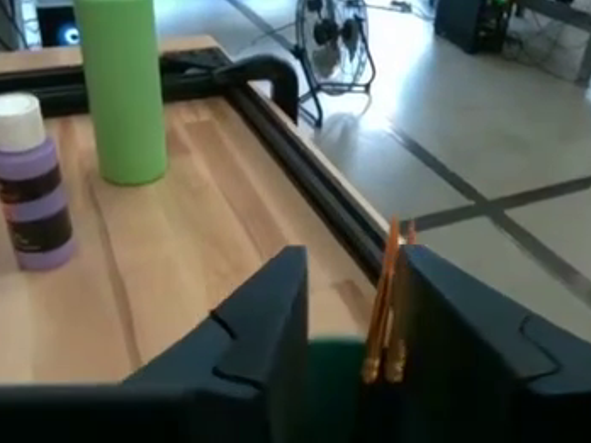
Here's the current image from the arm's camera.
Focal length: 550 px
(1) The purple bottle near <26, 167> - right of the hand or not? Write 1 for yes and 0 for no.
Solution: 0
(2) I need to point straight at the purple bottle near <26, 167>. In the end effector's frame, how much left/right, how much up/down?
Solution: 161 millimeters to the left; 41 millimeters down
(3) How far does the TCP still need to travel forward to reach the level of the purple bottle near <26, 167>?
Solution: around 177 millimeters
